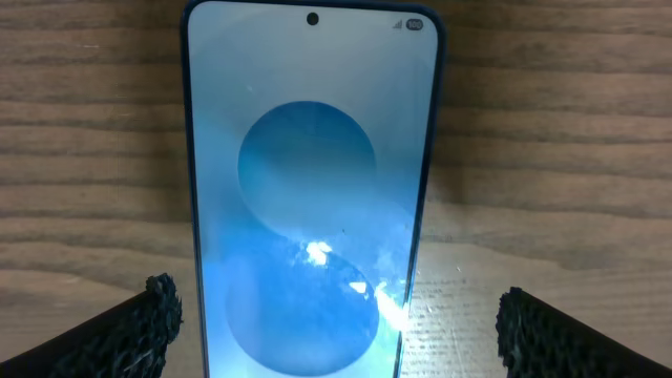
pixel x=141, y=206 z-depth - 0.118m
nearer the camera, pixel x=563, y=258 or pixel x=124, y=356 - Pixel x=124, y=356
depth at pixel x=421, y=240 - 0.121m
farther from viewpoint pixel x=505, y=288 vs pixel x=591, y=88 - Pixel x=505, y=288
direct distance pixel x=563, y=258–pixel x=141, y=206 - 0.152m
